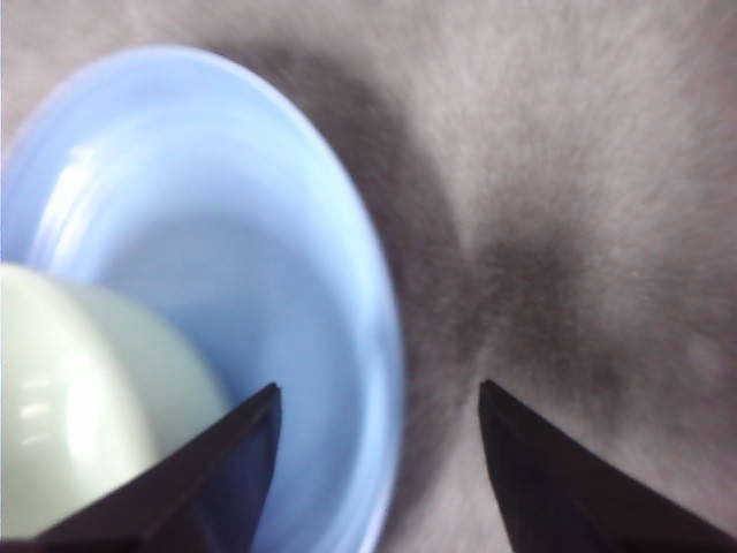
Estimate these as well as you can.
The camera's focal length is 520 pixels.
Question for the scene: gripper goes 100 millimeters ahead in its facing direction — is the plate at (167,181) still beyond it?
No.

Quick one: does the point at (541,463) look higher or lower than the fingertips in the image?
Lower.

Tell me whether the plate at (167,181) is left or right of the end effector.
Left.

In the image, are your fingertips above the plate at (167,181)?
No.

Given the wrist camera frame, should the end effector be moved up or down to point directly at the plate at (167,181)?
Up.

